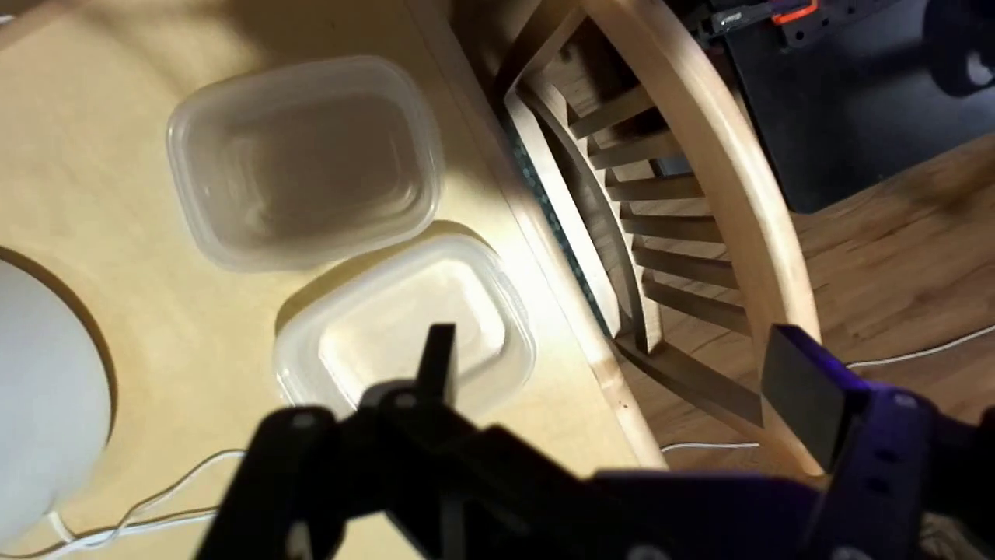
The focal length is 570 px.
1. How wide is the shaded bowl at 308,167 from the gripper's point of view?
8.6 inches
2. Length of the straight line joining the lit bowl at 384,327 and the shaded bowl at 308,167?
6.4 inches
